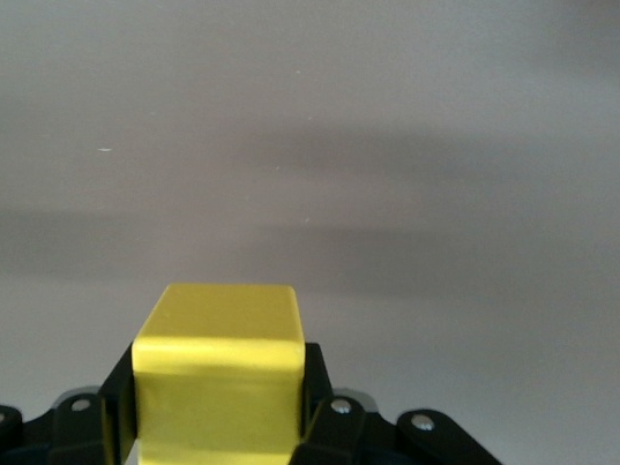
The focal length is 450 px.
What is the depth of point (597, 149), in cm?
33.1
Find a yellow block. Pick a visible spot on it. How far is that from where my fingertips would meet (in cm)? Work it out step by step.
Where the fingertips would meet: pixel (227, 367), depth ≈ 16.4 cm
Yellow block: pixel (219, 350), depth ≈ 13.3 cm
Forward = object depth − fingertip depth = 13.3 − 16.4 = -3.1 cm
Right of the fingertips ≈ 0.0 cm
Down from the fingertips ≈ -1.6 cm
Straight-line distance = √(forward² + right² + down²) = √((-3.1)² + 0.0² + (-1.6)²) = 3.5 cm
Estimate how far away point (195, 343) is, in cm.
13.5
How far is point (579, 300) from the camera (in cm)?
37.6
